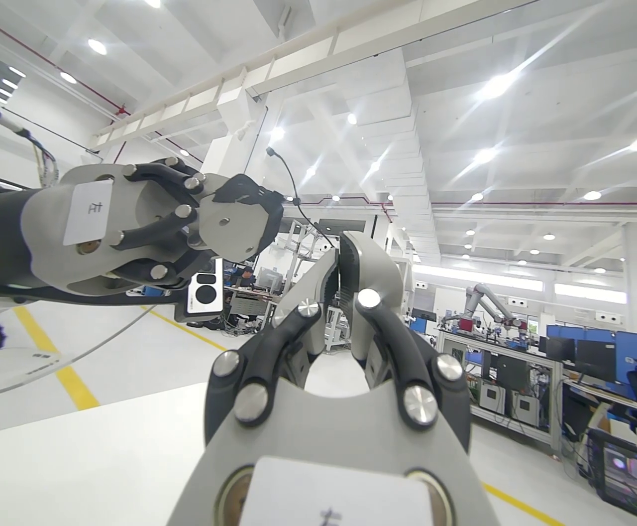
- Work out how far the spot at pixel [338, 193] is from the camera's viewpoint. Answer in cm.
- About 702.6 cm.
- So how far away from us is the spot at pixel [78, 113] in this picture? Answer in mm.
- About 5529 mm.
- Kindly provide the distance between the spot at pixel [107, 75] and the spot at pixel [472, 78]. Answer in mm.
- About 7389 mm.
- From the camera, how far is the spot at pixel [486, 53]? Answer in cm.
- About 317.9 cm.
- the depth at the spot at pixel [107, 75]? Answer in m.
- About 4.849 m.
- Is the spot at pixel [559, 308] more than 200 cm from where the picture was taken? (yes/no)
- Yes.
